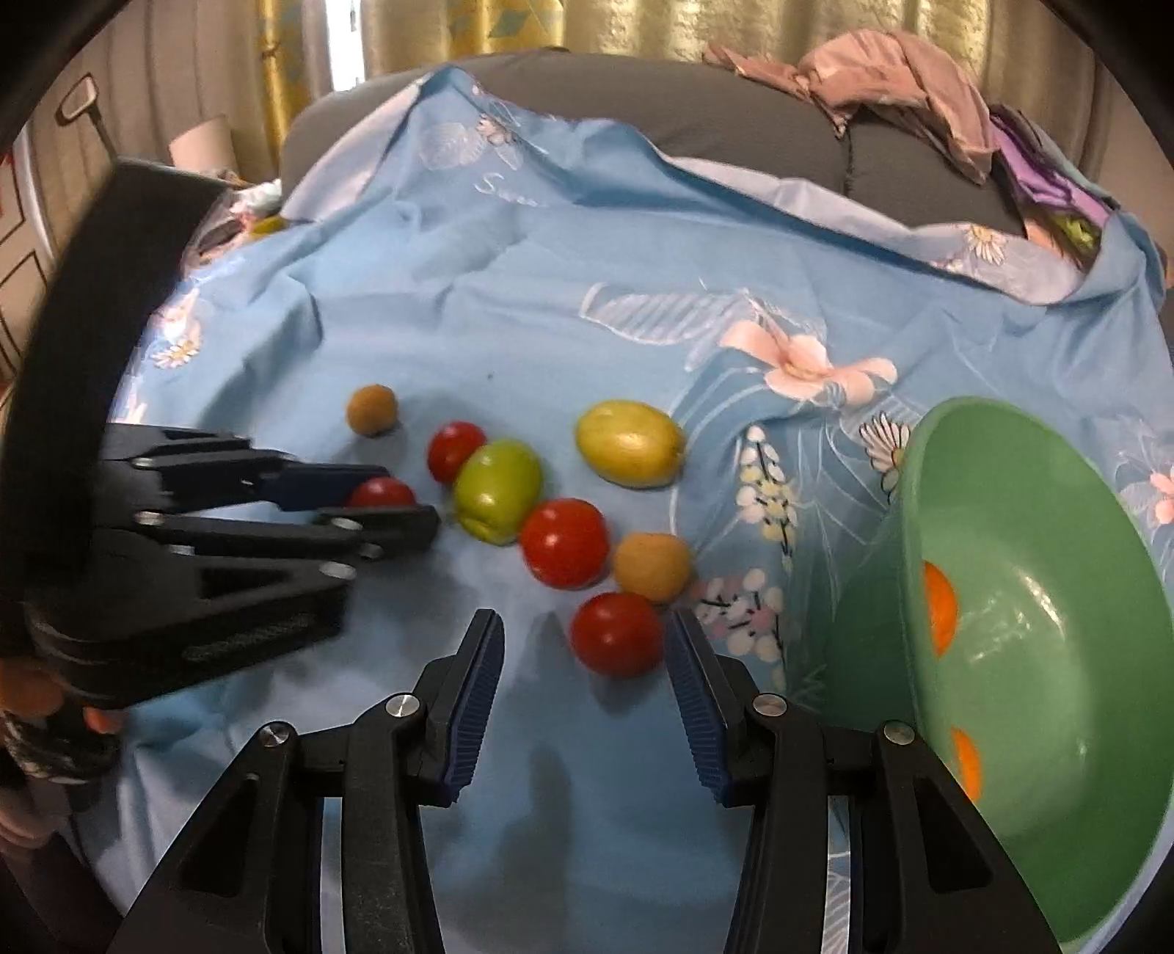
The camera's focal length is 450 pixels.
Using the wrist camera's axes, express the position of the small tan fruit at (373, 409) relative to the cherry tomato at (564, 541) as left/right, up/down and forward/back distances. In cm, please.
9.4 centimeters left, 5.7 centimeters up, 4.8 centimeters forward
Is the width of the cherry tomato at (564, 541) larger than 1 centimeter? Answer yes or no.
yes
